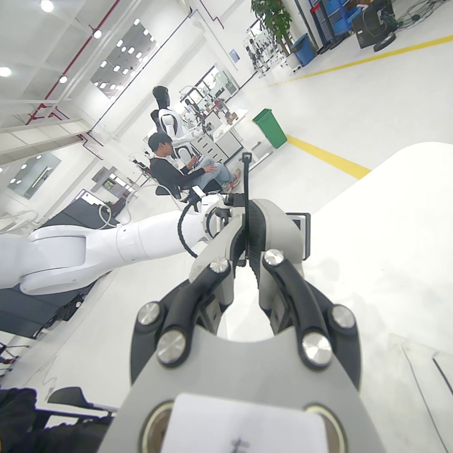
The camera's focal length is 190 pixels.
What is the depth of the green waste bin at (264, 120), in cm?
239.5
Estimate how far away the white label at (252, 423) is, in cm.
4.3
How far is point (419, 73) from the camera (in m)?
1.694
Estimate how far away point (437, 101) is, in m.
1.360
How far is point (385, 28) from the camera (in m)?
2.486
